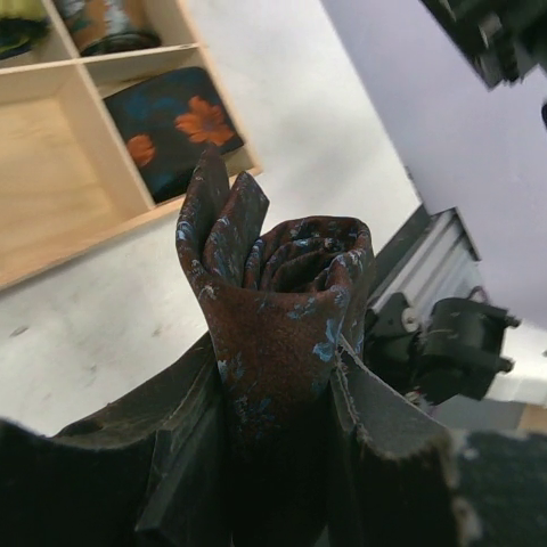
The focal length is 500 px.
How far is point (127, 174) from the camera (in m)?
0.34
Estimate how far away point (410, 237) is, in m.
0.66
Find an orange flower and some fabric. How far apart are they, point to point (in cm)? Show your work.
Orange flower: at (203, 124), depth: about 36.2 cm
Fabric: at (169, 114), depth: about 35.0 cm
Gap in the image plane: about 2.2 cm
Depth gap = 36.2 - 35.0 = 1.2 cm
Straight-line distance = sqrt(gap in the image plane^2 + depth gap^2) = sqrt(2.2^2 + 1.2^2) = 2.5 cm
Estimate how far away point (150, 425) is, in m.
0.07
